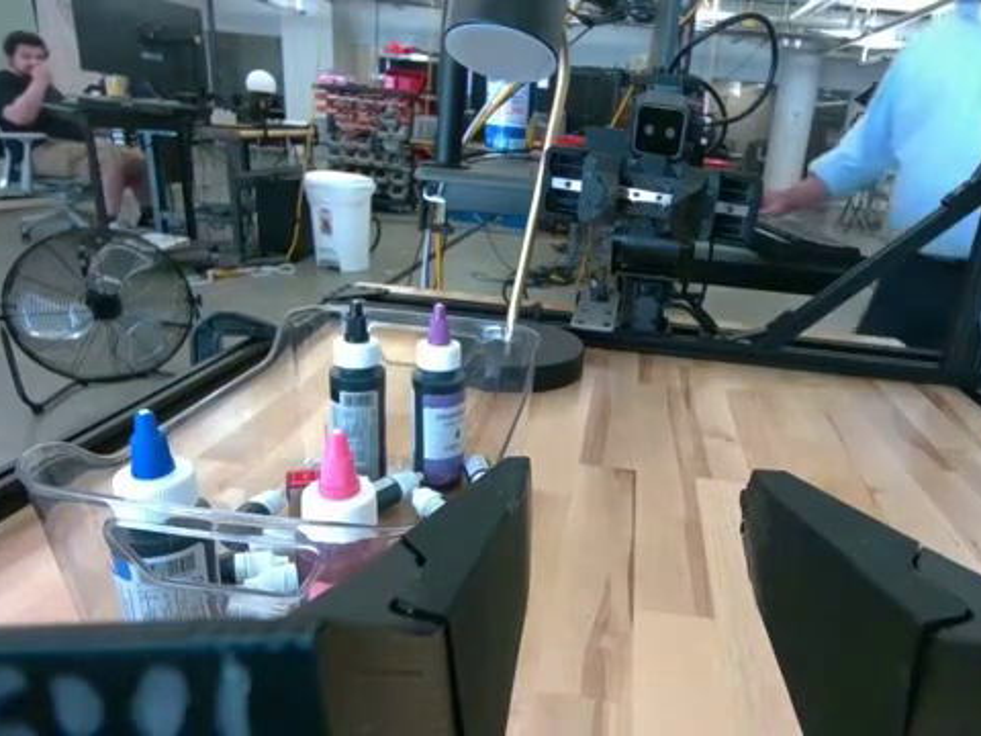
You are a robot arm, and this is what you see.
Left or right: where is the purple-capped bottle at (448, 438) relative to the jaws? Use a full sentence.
Aligning the TCP with the purple-capped bottle at (448, 438) requires a shift to the left.

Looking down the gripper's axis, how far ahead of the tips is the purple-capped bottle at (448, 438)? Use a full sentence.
To be level with the purple-capped bottle at (448, 438), the gripper must still advance 24.2 cm.

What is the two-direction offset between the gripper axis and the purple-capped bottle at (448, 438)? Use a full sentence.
The alignment correction needed for the purple-capped bottle at (448, 438) in the gripper's frame is 8.7 cm to the left and 10.6 cm down.

